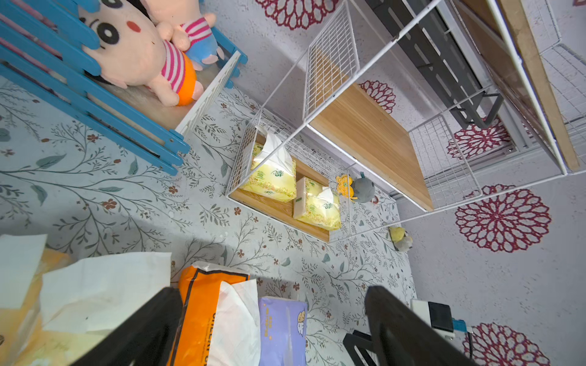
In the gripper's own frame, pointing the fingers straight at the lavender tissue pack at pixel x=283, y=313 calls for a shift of 0.8cm right and 23.6cm down.
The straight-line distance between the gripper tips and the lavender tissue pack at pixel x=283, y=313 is 27.5cm.
